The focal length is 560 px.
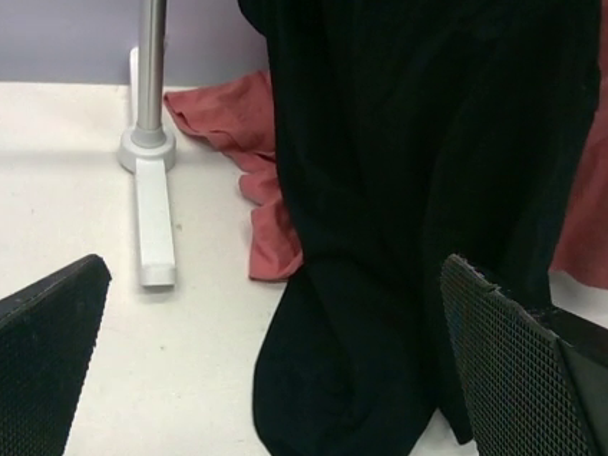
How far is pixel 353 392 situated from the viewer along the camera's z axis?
0.416 meters

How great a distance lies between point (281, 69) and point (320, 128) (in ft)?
0.226

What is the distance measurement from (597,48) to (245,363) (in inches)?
13.00

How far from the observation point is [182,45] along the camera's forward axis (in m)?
0.710

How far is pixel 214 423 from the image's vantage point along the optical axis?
41.6cm

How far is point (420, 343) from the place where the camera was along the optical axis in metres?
0.431

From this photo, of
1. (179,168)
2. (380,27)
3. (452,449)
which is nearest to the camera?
(380,27)

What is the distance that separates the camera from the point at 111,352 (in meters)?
0.439

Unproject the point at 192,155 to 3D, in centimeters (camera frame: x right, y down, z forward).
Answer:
(-12.3, -8.0, 61.6)

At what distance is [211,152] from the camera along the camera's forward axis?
2.050 feet

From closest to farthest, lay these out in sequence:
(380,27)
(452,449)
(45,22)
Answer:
(380,27), (452,449), (45,22)

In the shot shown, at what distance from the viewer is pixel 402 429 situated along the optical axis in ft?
1.305

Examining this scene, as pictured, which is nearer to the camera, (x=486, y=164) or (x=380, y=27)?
(x=486, y=164)

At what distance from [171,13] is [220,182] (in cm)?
24.5

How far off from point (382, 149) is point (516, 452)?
1.040 feet

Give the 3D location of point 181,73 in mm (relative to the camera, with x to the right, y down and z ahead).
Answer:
(-164, -206, 735)

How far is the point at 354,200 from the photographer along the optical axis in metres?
0.468

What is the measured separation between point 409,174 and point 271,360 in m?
0.184

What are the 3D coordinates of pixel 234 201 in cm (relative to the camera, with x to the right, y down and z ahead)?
(-7.2, -2.8, 57.8)

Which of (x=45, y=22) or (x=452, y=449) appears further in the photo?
(x=45, y=22)

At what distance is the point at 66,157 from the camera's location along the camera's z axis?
0.579m

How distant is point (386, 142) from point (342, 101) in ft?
0.263

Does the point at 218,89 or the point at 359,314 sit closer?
the point at 359,314
